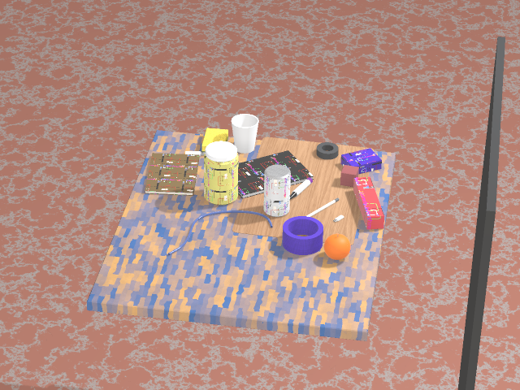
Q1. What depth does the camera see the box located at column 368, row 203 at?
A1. approx. 13.1 feet

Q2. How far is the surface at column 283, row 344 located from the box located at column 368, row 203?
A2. approx. 3.6 feet

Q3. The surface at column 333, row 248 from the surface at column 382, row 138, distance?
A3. approx. 7.4 feet

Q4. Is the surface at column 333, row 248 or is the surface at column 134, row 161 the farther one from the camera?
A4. the surface at column 134, row 161

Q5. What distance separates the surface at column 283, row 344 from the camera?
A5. approx. 16.4 feet

